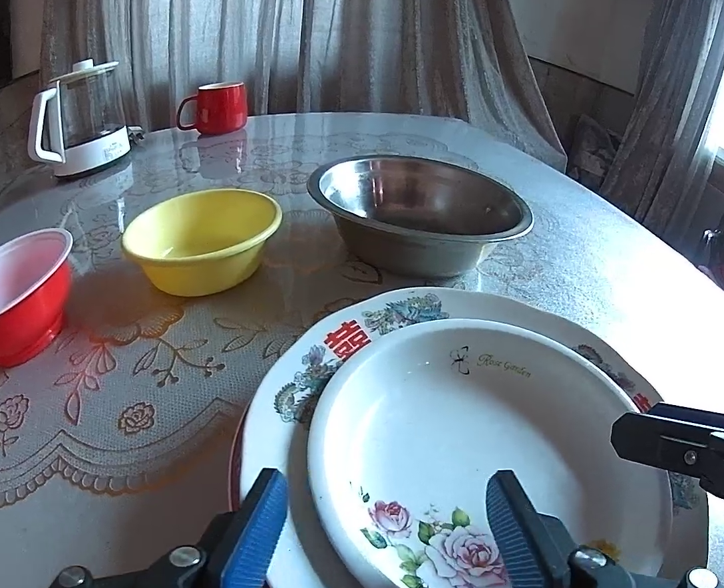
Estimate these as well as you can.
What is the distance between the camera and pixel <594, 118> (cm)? 238.8
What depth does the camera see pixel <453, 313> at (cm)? 21.2
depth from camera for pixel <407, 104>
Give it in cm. 174.8
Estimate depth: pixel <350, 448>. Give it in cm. 15.3
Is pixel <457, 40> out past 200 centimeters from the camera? no
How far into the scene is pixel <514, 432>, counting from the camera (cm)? 18.1
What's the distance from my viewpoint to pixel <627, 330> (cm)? 28.4
